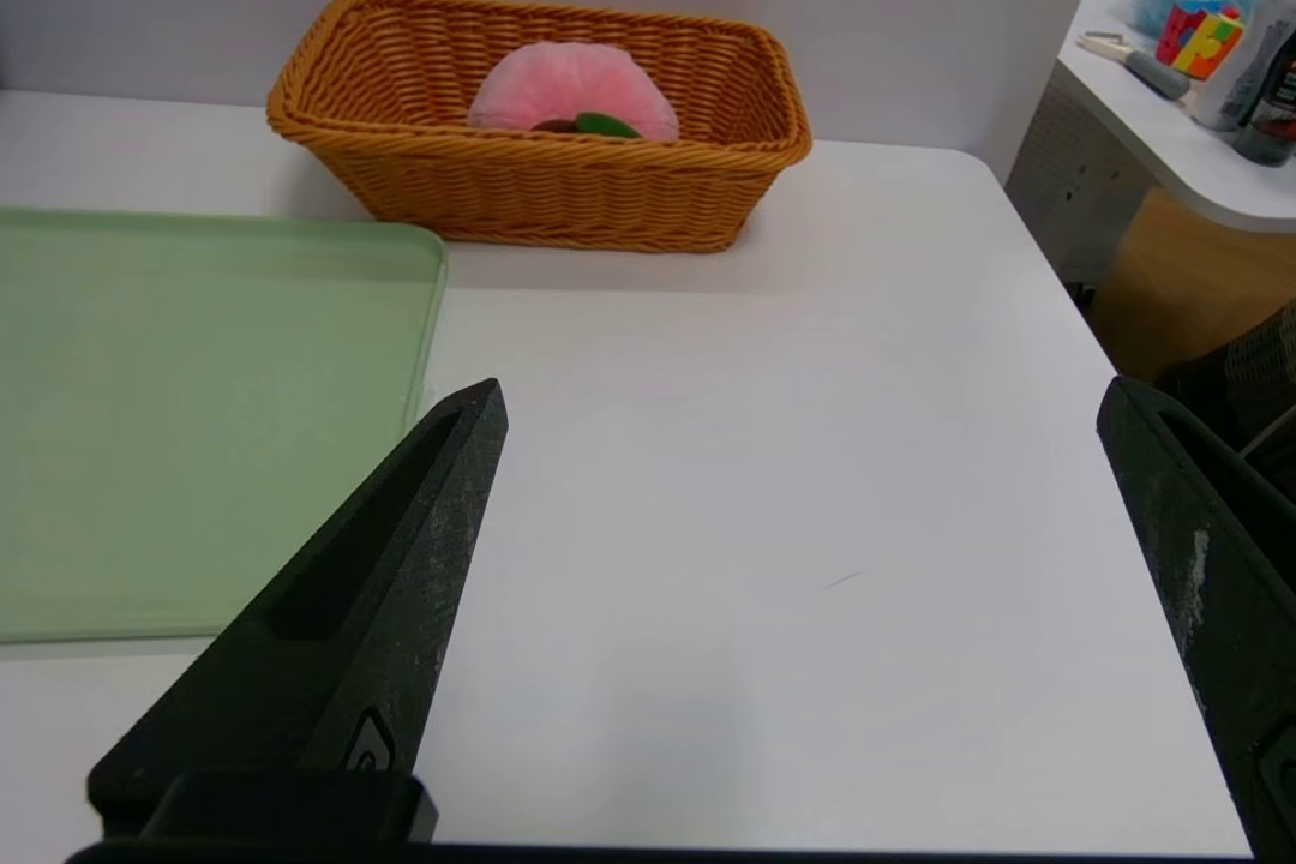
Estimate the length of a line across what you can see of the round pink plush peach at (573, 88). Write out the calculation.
True size ≈ 10.0 cm
Opposite edges: (483, 82), (662, 94)
Size in pixels = √((662 - 483)² + (94 - 82)²) = 179 px
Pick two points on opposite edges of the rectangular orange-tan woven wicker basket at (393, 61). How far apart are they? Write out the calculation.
True size ≈ 28.7 cm
Opposite edges: (268, 106), (810, 142)
Size in pixels = √((810 - 268)² + (142 - 106)²) = 543 px
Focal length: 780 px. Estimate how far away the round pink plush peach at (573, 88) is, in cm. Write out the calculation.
Depth = focal length × true size / size in pixels = 780 × 10.0 / 179 = 43.6 cm
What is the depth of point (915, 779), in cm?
29.5
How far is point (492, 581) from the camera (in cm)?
32.9
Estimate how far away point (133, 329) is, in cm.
39.5
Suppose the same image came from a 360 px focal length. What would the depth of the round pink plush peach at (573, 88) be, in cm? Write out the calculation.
Depth = focal length × true size / size in pixels = 360 × 10.0 / 179 = 20.1 cm
